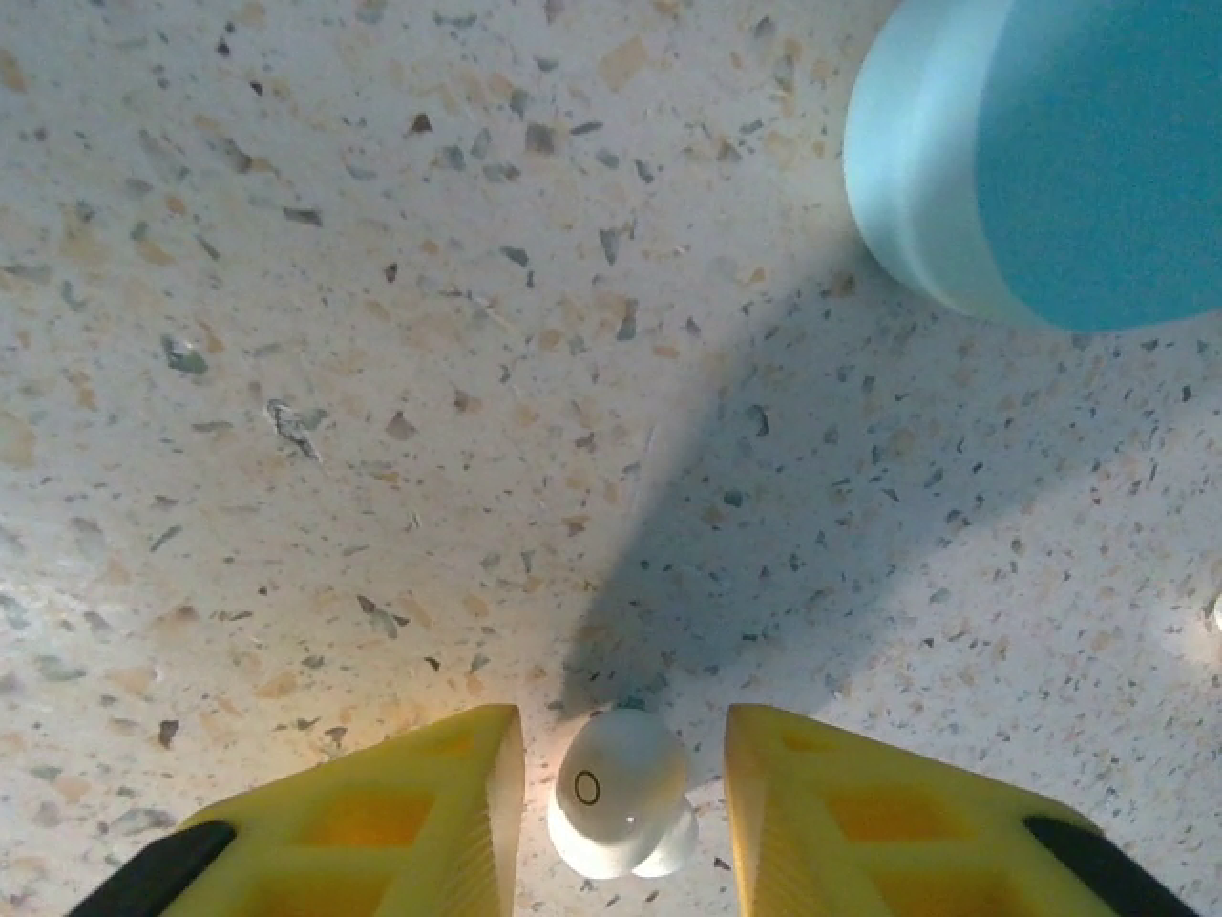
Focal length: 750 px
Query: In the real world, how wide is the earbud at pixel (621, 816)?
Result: Something like 16 millimetres.
